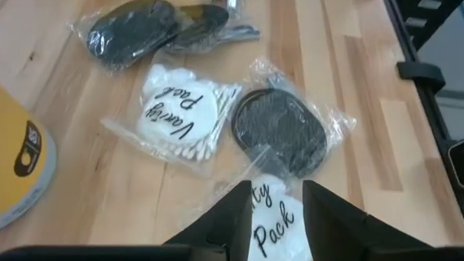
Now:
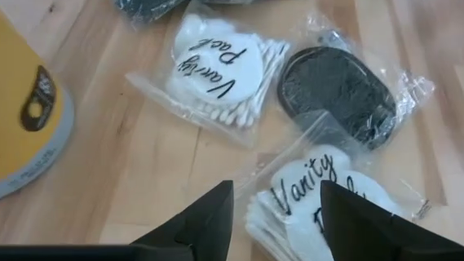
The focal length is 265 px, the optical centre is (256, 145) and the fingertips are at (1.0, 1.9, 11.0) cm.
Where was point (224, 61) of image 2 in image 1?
[184, 107]
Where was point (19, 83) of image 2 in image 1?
[14, 140]
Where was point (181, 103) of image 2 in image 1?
[149, 143]
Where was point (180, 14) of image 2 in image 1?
[148, 62]
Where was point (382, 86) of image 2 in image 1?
[316, 121]
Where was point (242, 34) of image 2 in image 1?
[200, 82]
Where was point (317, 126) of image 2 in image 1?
[261, 158]
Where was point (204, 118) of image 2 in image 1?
[169, 155]
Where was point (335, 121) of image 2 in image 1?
[275, 154]
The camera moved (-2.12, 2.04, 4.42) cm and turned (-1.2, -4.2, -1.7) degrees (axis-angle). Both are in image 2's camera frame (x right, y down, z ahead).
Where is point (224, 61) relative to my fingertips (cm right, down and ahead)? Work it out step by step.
In image 1: (184, 107)
Lens distortion: small
With the camera's turn undone = (184, 107) rotated by (1.2, 4.2, 1.7) degrees = (206, 100)
Parallax in y = 100 - 61 = 39 px
Pixels from centre = 100 - 145 = -45 px
Depth = (focal length · move down - pixels from centre · move ahead) / parallax = (265 · 2.04 - (-45) · 4.42) / 39 = (540.6 - (-198.9)) / 39 = 739.5 / 39 = 19.0 cm
Right of the camera = (x - centre x) · depth / focal length = (224 - 256) · 19.0 / 265 = -2.3 cm
Down from the camera = (y - centre y) · depth / focal length = (61 - 145) · 19.0 / 265 = -6.0 cm
Offset = (right, down, depth) - fingertips = (-2.3, -6.0, 19.0) - (1.0, 1.9, 11.0) = (-3.3, -7.9, 8.0) cm
If I closed now, would that point be between the fingertips? no
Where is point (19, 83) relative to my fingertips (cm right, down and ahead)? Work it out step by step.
In image 1: (14, 140)
Lens distortion: small
With the camera's turn undone = (14, 140) rotated by (1.2, 4.2, 1.7) degrees = (48, 128)
Parallax in y = 128 - 83 = 45 px
Pixels from centre = 128 - 145 = -17 px
Depth = (focal length · move down - pixels from centre · move ahead) / parallax = (265 · 2.04 - (-17) · 4.42) / 45 = (540.6 - (-75.14)) / 45 = 615.74 / 45 = 13.7 cm
Right of the camera = (x - centre x) · depth / focal length = (19 - 256) · 13.7 / 265 = -12.3 cm
Down from the camera = (y - centre y) · depth / focal length = (83 - 145) · 13.7 / 265 = -3.2 cm
Offset = (right, down, depth) - fingertips = (-12.3, -3.2, 13.7) - (1.0, 1.9, 11.0) = (-13.3, -5.1, 2.7) cm
If I closed now, would that point be between the fingertips? no
